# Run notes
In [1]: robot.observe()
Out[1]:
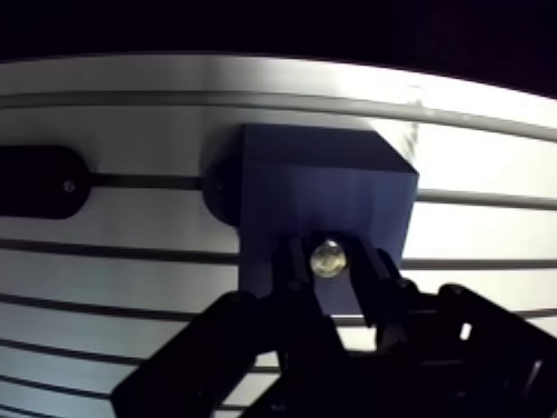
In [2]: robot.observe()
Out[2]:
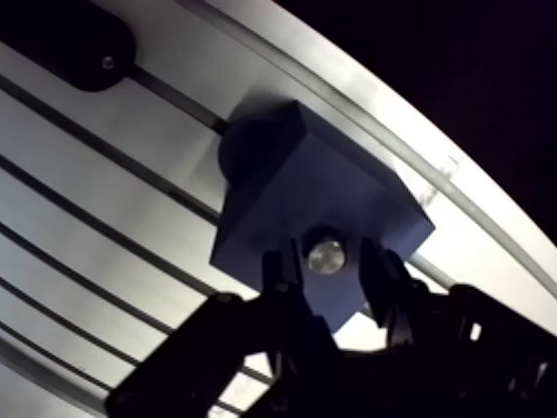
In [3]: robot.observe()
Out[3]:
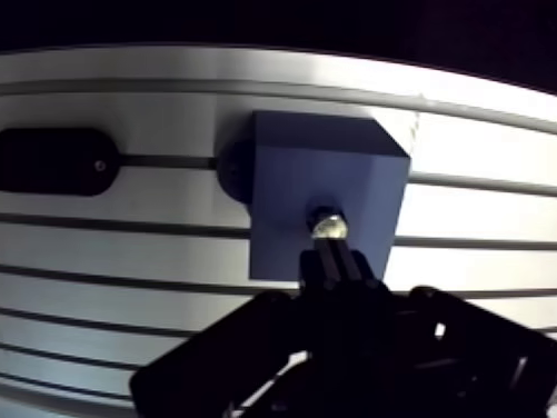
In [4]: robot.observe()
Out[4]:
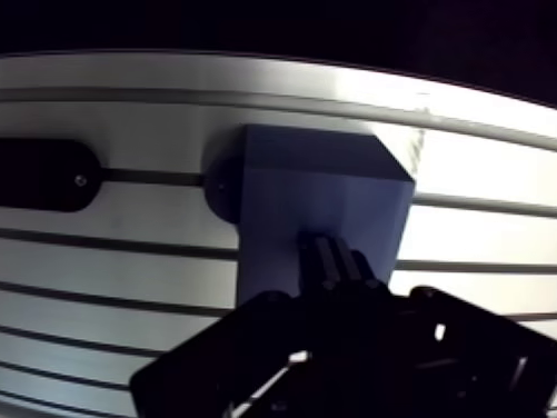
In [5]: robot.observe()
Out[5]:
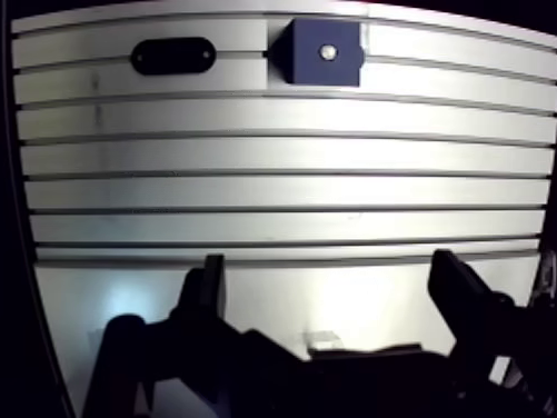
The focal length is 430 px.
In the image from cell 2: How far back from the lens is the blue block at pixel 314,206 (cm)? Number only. 17.8
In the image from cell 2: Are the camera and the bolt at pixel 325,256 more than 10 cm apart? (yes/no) Yes.
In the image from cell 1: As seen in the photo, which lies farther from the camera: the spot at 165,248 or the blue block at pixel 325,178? spot at 165,248
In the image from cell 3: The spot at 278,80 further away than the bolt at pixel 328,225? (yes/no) Yes.
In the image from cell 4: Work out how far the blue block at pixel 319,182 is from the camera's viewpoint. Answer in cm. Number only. 17.8
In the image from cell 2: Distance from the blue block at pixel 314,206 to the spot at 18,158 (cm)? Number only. 19.5
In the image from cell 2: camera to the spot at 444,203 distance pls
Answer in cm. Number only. 25.6
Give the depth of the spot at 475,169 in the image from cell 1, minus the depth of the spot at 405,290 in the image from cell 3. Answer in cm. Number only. -7.4
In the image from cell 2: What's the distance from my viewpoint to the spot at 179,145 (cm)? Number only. 23.9
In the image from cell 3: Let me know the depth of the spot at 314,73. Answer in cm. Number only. 24.4
